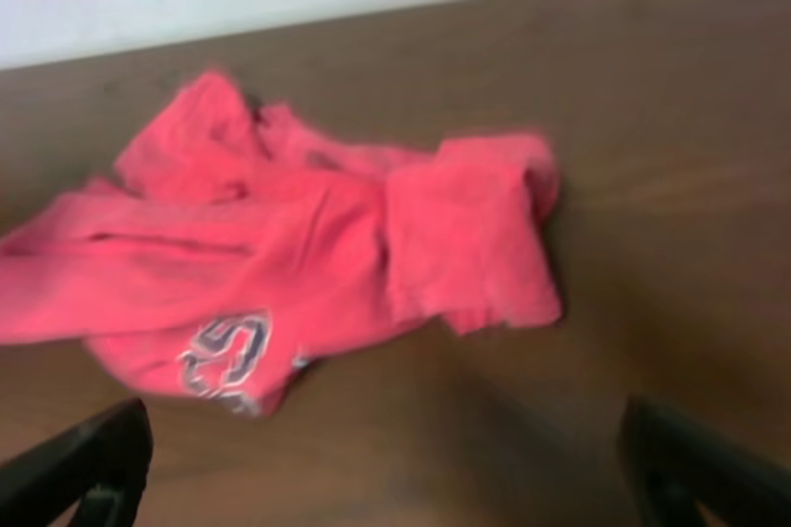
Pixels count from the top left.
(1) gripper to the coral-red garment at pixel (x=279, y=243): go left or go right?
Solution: Left, I think.
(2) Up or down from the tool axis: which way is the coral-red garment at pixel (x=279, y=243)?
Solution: Move the gripper down.
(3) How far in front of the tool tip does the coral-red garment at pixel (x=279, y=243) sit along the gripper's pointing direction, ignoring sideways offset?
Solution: Close to 7.4 inches.
